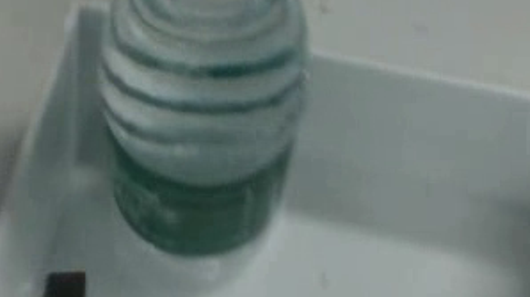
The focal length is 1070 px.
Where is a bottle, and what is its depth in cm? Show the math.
Location: (207, 36)
Opposite edges: (102, 55), (306, 55)
Size in the image = 306 − 102 = 204 px
Real size ≈ 5.6 cm
Depth = focal length × real size / size in the image = 1070 × 5.6 / 204 = 29.4 cm
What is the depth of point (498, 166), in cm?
38.6
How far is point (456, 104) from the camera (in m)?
0.365
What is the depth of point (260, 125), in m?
0.305
